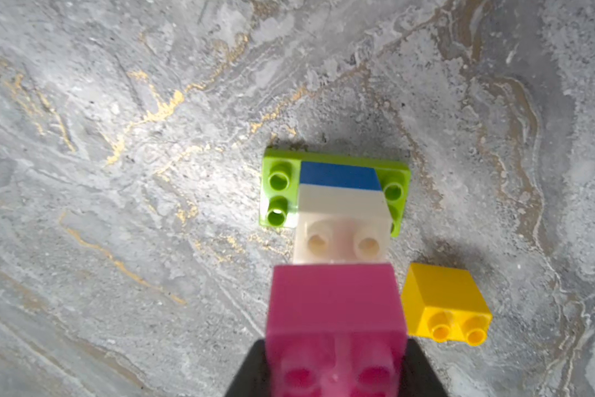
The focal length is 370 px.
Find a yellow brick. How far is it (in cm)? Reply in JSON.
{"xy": [444, 305], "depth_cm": 16.4}
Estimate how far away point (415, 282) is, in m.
0.177
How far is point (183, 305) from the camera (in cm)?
18.9
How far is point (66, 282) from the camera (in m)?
0.180
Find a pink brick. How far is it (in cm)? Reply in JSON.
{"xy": [334, 317], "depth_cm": 8.4}
